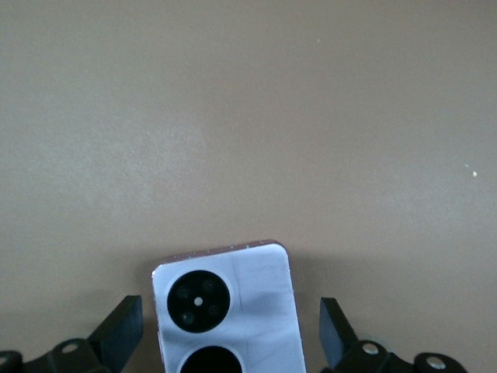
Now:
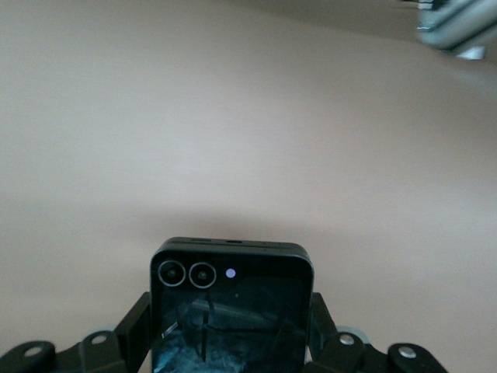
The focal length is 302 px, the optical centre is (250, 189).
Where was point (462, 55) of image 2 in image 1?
out of view
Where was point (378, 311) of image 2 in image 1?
[127, 189]
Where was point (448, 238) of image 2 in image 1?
[255, 56]
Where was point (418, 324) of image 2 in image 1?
[212, 210]
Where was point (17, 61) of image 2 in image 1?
out of view
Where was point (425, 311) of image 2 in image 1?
[225, 186]
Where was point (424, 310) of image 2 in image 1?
[222, 183]
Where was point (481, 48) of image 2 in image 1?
out of view
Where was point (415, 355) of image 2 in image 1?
on the gripper
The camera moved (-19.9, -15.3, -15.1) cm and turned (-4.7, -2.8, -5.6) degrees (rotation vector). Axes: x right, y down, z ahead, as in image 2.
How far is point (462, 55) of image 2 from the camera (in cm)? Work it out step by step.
In image 1: out of view, so can't triangulate
Estimated depth ≈ 32.6 cm
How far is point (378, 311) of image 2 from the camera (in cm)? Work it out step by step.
In image 1: (127, 189)
Lens distortion: small
With the camera's turn undone = (127, 189) rotated by (4.7, 2.8, 5.6) degrees = (145, 153)
Shift in x = 145 - 378 = -233 px
Pixels from centre = 145 - 250 = -105 px
Depth = (focal length · move right - pixels from centre · move ahead) / shift = (302 · (-19.9) - (-105) · (-15.1)) / (-233) = (-6009.8 - 1585.5) / (-233) = -7595.3 / (-233) = 32.6 cm
